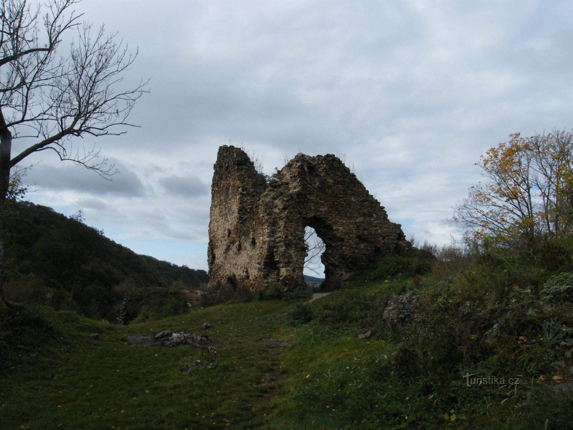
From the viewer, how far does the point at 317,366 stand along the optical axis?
5645 mm

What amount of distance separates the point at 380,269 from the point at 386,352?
30.7ft

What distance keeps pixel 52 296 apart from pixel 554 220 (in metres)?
17.3

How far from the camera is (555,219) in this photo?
276 inches

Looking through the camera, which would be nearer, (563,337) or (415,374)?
(563,337)

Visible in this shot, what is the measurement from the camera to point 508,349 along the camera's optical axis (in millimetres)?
3531

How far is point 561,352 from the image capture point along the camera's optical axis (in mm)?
3150

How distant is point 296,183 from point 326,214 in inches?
73.8

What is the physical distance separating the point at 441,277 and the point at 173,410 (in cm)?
514

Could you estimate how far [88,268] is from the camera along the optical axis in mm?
29500

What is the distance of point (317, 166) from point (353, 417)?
12.4 metres

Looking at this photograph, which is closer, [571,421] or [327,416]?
[571,421]

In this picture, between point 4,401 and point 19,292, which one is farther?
point 19,292

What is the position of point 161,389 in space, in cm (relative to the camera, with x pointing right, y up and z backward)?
(-202, -281, -563)

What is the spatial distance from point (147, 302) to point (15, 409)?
11.7m

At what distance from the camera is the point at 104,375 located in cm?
605

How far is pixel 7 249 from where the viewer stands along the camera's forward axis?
1712 centimetres

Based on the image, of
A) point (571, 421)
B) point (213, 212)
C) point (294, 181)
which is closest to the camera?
point (571, 421)

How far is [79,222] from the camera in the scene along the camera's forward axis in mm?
29234

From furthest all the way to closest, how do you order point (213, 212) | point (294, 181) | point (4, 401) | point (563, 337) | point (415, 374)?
point (213, 212) > point (294, 181) > point (4, 401) > point (415, 374) > point (563, 337)

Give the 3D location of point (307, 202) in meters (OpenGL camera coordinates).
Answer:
(0.88, 0.51, -14.55)

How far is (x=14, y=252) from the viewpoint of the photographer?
62.8 ft

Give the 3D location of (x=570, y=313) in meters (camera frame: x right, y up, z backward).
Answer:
(2.87, -1.00, -3.52)
